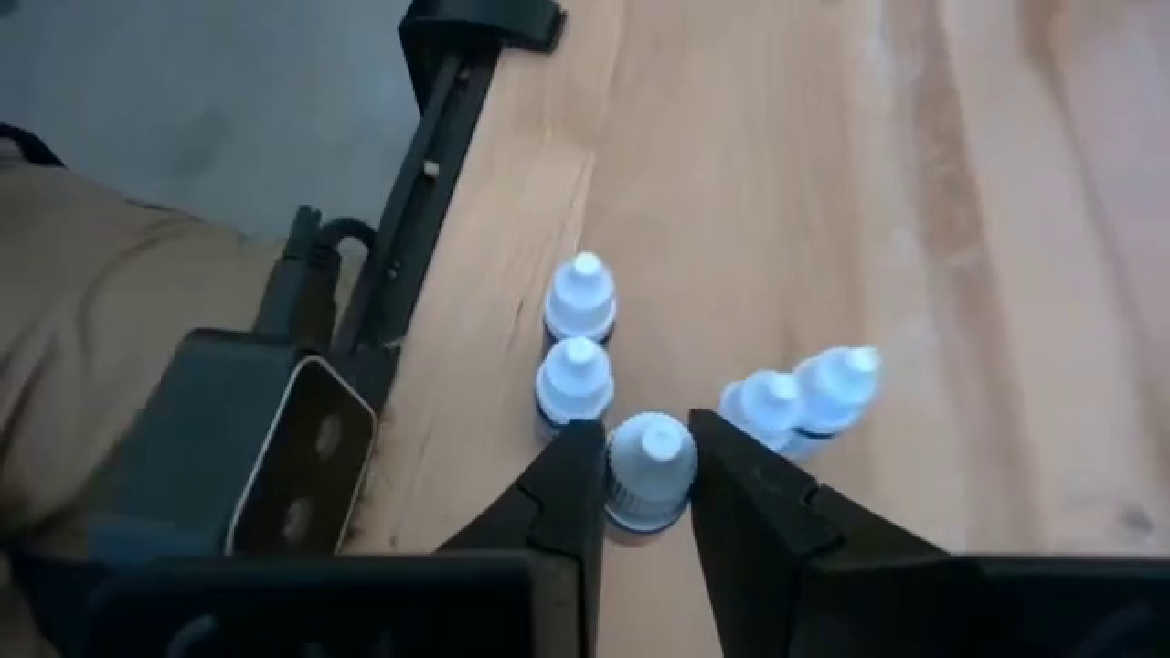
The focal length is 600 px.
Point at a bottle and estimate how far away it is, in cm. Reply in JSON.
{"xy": [574, 377], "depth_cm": 12.5}
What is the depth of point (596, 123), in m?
0.22
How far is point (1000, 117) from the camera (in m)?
0.24
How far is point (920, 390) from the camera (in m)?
0.18
